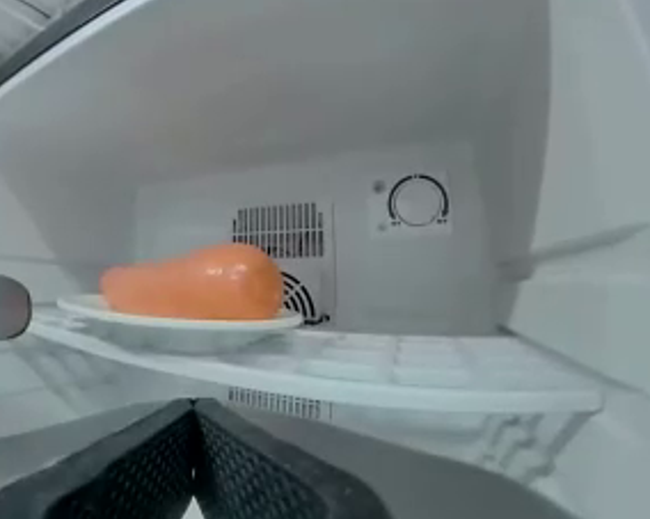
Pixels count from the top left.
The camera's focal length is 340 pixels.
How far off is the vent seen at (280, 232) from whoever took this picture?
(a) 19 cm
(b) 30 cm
b
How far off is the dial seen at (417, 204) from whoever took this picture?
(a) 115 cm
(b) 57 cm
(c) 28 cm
c
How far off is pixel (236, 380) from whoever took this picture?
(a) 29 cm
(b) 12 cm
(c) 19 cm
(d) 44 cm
b
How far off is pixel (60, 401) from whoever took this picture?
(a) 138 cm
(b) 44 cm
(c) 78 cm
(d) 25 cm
d
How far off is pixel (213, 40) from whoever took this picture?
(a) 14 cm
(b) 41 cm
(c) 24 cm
a
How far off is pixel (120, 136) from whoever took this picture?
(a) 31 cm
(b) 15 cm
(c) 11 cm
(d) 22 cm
d
